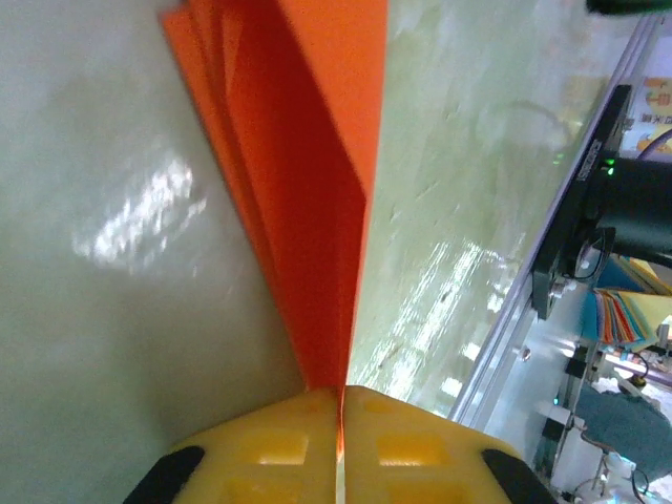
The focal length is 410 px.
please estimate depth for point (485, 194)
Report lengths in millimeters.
Around 150 mm.
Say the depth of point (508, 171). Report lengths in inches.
The depth is 6.5 in.
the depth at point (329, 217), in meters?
The camera is 0.077 m from point (329, 217).
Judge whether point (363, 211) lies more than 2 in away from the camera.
Yep.
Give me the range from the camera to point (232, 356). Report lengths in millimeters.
Estimated at 71 mm.
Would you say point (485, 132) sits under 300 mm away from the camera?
Yep.
